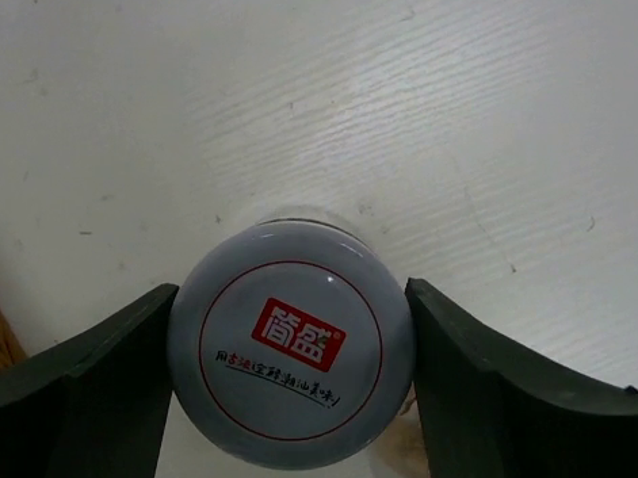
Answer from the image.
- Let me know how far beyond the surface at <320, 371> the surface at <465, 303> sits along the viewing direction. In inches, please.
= 4.1
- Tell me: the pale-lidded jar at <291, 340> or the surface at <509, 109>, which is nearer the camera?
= pale-lidded jar at <291, 340>
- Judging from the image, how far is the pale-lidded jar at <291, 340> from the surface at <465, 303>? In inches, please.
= 4.9
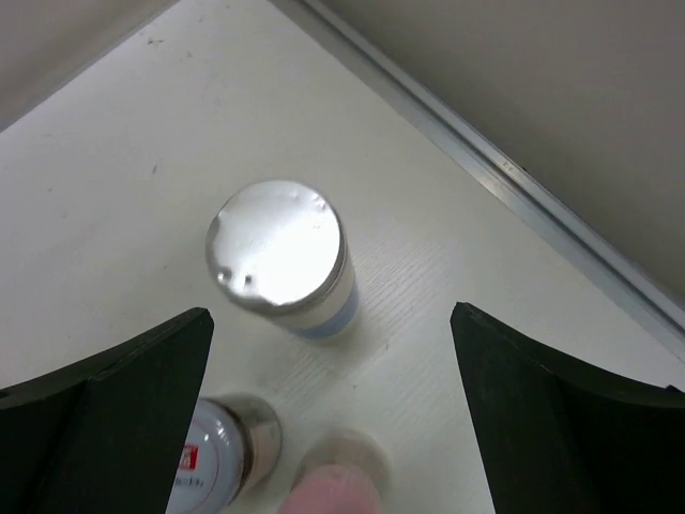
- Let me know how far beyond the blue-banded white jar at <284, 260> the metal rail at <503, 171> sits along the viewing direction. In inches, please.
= 7.2
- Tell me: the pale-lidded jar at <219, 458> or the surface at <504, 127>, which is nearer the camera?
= pale-lidded jar at <219, 458>
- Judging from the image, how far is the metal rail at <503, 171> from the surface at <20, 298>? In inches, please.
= 16.2
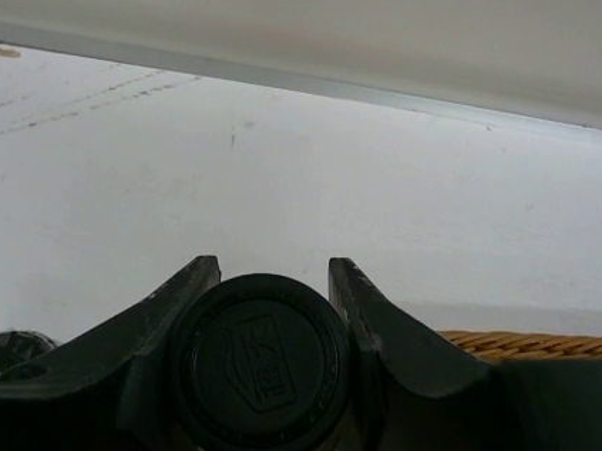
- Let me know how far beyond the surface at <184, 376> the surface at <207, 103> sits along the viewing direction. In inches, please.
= 15.8
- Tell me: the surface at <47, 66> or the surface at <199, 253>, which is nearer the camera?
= surface at <199, 253>
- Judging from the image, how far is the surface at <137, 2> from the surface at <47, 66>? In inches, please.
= 4.1
